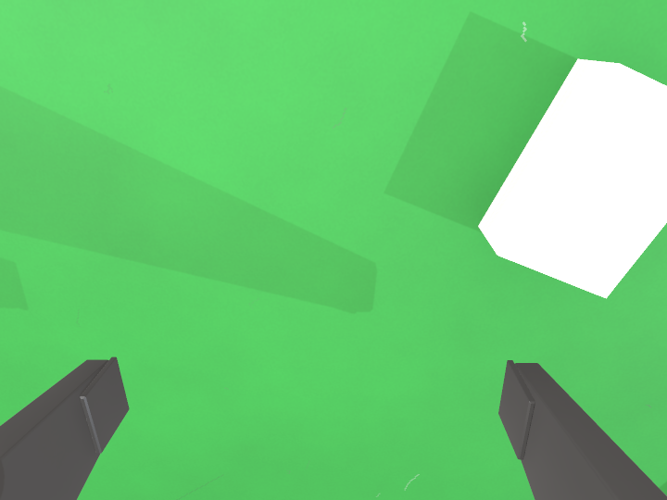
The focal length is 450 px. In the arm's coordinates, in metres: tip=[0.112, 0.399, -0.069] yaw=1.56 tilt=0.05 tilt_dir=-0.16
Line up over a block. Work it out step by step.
Block: pixel (587, 181)
Where the gripper would land: (317, 325)
Gap right in the image ≈ 0.062 m
Gap up in the image ≈ 0.052 m
Image right, in the arm's axes = (cos(yaw), sin(yaw)) = (cos(1.56), sin(1.56)) = (0.011, 1.000)
Image up, in the arm's axes = (-sin(yaw), cos(yaw)) = (-1.000, 0.011)
Move = gap right × image right + gap up × image up = 0.062 × (0.011, 1.000) + 0.052 × (-1.000, 0.011) = (-0.051, 0.063) m
Target = tip + move = (0.112, 0.399) + (-0.051, 0.063) = (0.061, 0.462) m
Distance to move = √((-0.051)² + 0.063²) = 0.081 m
Lined up before the move (within 0.02 m)? 0.081 ≥ 0.02, so no
